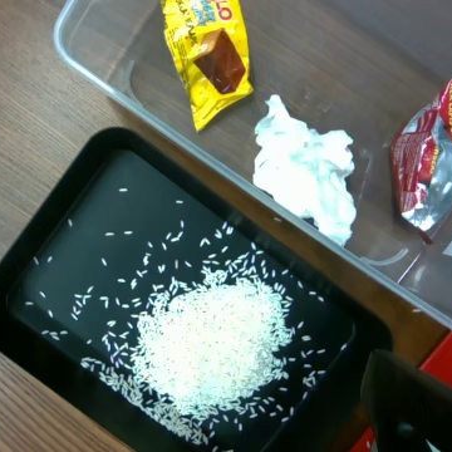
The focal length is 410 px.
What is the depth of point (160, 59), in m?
0.33
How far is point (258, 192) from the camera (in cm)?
26.6
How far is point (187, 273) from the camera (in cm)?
33.1
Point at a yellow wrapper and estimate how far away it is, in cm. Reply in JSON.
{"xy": [196, 18], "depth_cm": 27.1}
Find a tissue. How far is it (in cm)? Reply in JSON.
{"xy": [304, 158], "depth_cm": 29.6}
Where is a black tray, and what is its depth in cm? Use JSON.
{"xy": [50, 268], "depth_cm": 33.5}
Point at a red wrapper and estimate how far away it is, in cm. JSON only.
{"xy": [436, 145], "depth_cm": 27.8}
